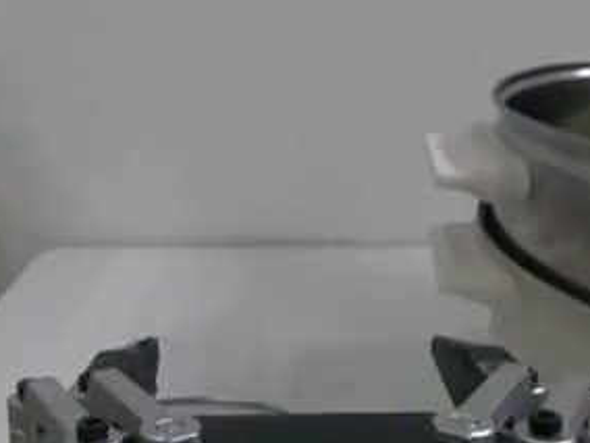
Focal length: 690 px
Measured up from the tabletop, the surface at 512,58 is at 18.8 cm.
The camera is 31.0 cm above the tabletop.
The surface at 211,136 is 11.4 cm above the tabletop.
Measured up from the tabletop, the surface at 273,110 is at 14.0 cm.
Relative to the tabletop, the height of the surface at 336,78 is 17.0 cm.
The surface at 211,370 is 0.0 cm above the tabletop.
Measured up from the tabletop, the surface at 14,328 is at 0.0 cm.
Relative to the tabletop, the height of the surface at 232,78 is 17.2 cm.
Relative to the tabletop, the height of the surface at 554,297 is 14.9 cm.
